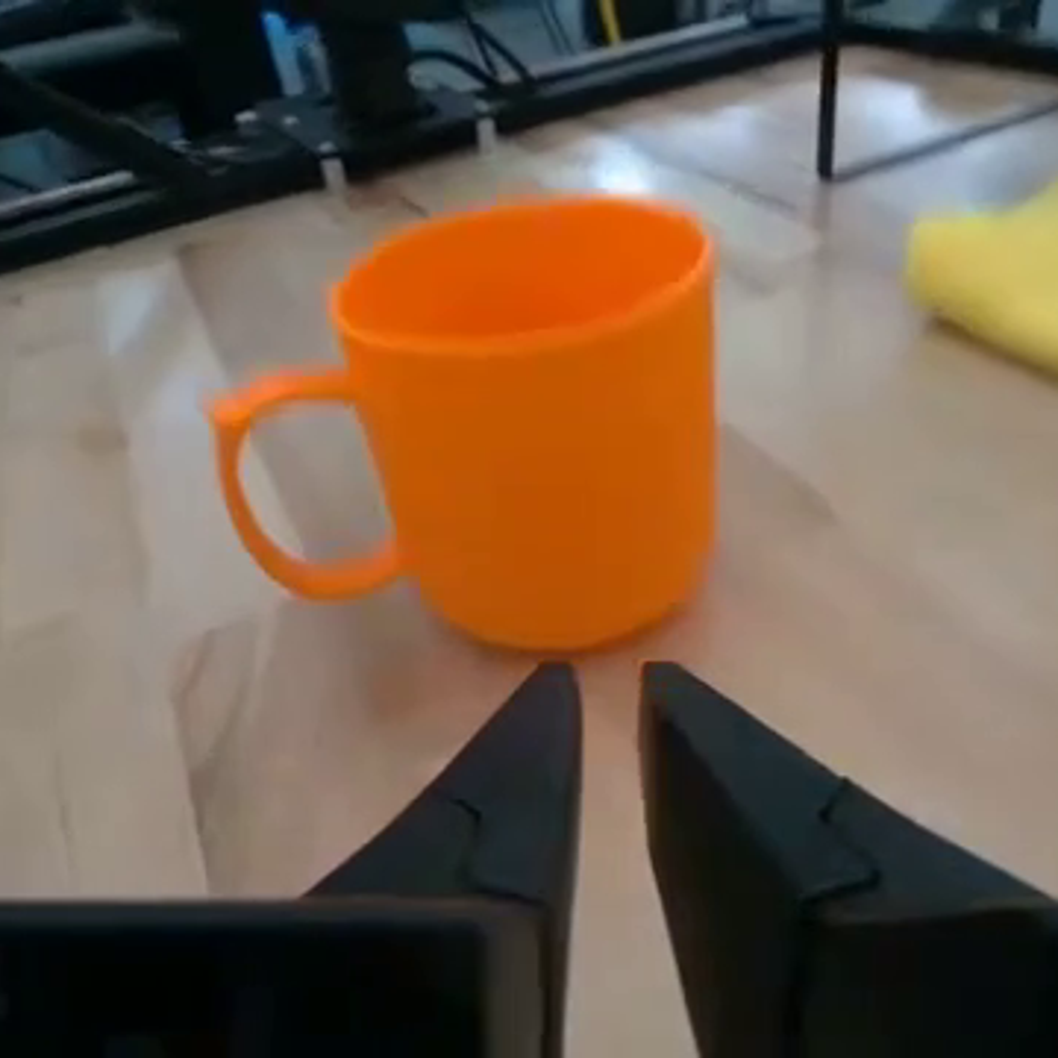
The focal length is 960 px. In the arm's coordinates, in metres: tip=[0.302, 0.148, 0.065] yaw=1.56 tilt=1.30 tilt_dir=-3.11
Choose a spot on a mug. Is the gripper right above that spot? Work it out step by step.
Mug: at (539, 412)
Where the gripper would land: below the picture
Error right in the picture ≈ -0.011 m
Error up in the picture ≈ 0.090 m
Picture right, in the arm's axes = (cos(yaw), sin(yaw)) = (cos(1.56), sin(1.56)) = (0.011, 1.000)
Picture up, in the arm's axes = (-sin(yaw), cos(yaw)) = (-1.000, 0.011)
Move = error right × picture right + error up × picture up = -0.011 × (0.011, 1.000) + 0.090 × (-1.000, 0.011) = (-0.090, -0.010) m
Target = tip + move = (0.302, 0.148) + (-0.090, -0.010) = (0.212, 0.138) m
Distance to move = √((-0.090)² + (-0.010)²) = 0.091 m
Lined up (within 0.02 m)? 0.091 ≥ 0.02, so no
